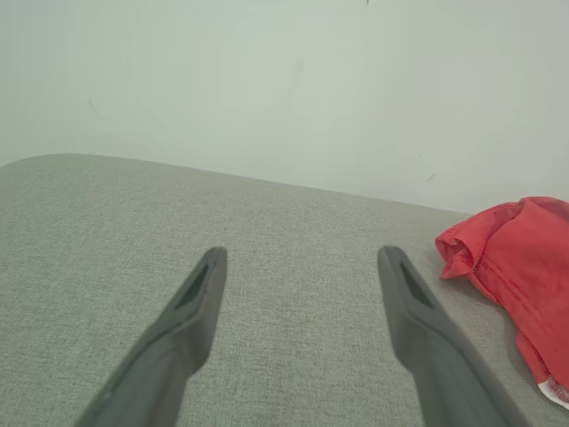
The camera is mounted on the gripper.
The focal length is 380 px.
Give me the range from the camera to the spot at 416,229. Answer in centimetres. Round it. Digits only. 41
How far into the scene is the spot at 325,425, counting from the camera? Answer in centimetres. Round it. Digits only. 19
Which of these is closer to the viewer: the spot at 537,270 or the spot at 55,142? spot at 537,270
